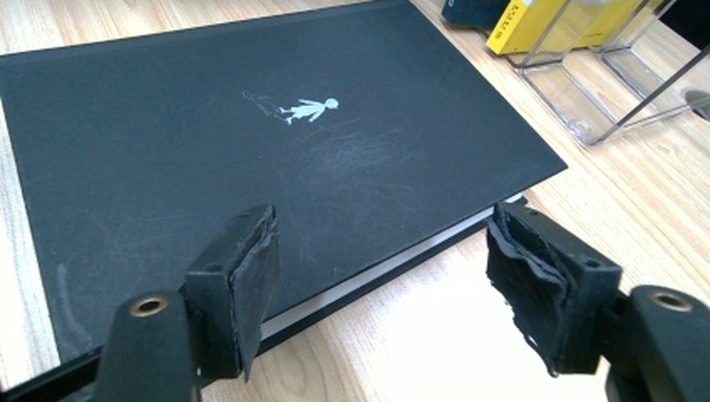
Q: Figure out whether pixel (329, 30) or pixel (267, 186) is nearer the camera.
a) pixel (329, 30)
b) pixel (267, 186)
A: b
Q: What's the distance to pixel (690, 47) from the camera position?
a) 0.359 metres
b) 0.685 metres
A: a
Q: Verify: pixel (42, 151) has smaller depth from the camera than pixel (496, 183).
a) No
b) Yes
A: b
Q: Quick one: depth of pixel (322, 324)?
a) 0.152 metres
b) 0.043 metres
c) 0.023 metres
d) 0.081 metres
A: a
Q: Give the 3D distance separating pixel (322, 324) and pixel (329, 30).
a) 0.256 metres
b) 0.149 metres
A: b
